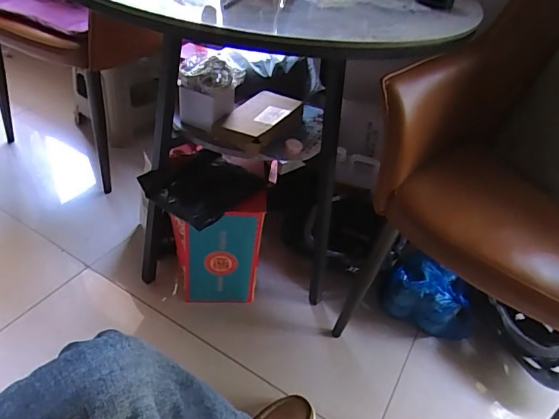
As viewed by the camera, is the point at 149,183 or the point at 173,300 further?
the point at 173,300

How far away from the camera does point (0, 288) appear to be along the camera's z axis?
3.336ft

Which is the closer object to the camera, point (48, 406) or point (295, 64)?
point (48, 406)

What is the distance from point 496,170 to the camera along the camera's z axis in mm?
896

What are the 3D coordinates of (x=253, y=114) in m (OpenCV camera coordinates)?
(-0.053, -0.192, 0.876)

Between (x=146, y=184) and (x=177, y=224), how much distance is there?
0.359ft

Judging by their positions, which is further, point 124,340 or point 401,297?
point 401,297

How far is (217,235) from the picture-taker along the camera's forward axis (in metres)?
0.891

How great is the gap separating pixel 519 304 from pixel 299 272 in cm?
56.0

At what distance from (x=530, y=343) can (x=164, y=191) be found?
2.755 feet

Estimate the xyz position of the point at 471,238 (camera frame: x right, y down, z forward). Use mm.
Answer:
(304, 47, 683)

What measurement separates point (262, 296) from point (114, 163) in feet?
2.364

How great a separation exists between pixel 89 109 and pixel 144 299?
76.9 cm

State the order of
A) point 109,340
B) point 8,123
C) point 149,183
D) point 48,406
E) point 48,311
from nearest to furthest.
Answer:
1. point 48,406
2. point 109,340
3. point 149,183
4. point 48,311
5. point 8,123

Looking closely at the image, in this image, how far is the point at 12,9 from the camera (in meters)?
1.110

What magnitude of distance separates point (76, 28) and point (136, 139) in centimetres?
49.2

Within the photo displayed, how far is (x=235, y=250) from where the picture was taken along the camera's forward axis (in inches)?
36.30

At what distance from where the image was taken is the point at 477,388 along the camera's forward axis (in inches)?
38.06

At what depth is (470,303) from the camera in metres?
1.030

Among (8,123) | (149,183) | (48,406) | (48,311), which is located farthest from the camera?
(8,123)

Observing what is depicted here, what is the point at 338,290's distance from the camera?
3.529ft

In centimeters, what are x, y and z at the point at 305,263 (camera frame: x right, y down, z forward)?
(6.7, 14.1, 111.7)

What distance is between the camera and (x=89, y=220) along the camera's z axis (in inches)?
50.99
